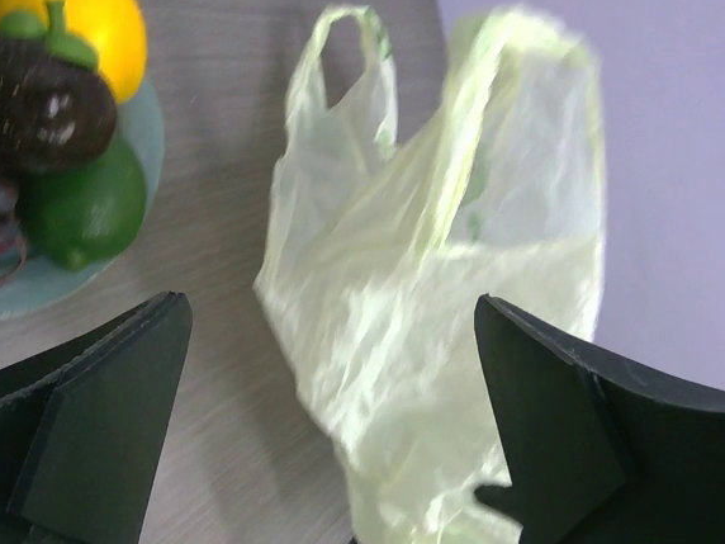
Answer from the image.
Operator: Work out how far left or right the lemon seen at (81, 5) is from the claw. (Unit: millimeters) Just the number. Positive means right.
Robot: -124
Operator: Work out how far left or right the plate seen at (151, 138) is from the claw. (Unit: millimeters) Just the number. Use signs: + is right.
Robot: -125
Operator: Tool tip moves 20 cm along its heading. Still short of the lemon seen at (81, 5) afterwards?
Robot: Nope.
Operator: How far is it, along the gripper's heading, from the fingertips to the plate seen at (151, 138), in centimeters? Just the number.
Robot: 18.9
